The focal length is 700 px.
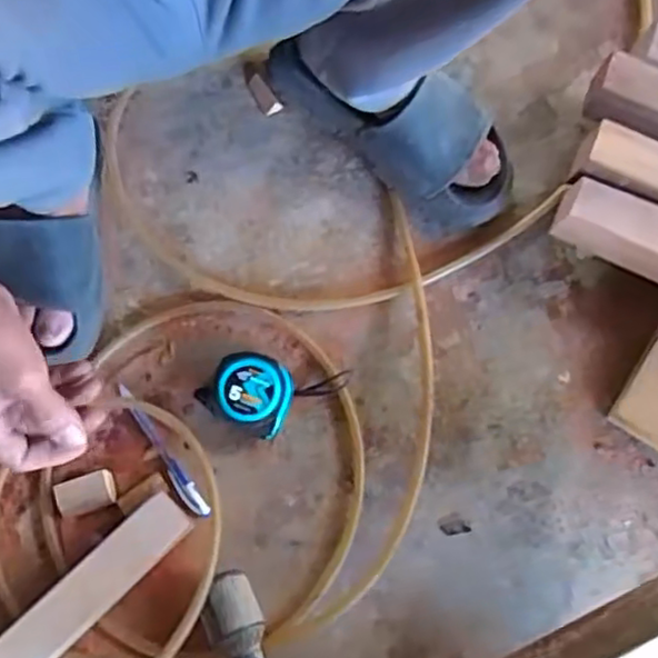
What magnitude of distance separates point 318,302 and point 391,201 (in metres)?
0.12

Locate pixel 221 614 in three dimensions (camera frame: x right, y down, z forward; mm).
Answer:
(-77, 205, 503)

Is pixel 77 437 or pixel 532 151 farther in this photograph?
pixel 532 151

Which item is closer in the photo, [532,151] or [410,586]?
[410,586]

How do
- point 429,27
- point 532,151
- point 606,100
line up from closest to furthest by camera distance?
point 429,27
point 606,100
point 532,151

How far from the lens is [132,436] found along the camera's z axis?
22.90 inches

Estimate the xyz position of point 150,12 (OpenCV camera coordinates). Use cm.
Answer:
(-11.4, -20.2, 44.7)

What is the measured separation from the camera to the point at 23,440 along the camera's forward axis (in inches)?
18.86

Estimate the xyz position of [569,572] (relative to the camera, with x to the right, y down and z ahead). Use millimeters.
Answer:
(191, 194, 560)

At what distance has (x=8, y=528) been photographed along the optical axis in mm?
556

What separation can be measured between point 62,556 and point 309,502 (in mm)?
198

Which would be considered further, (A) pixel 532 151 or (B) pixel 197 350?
(A) pixel 532 151

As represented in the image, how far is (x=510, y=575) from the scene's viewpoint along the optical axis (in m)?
0.56

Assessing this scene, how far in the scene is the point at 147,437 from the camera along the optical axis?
58.3 centimetres

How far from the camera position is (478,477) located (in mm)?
575

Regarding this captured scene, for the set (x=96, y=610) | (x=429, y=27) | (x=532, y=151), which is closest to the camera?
(x=429, y=27)

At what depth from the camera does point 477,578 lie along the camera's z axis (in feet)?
1.82

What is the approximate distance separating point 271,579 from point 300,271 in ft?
0.85

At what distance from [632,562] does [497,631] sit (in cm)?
12.2

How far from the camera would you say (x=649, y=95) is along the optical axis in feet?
1.89

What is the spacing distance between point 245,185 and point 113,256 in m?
0.14

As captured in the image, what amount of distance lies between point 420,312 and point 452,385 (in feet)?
0.23

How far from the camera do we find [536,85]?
26.88 inches
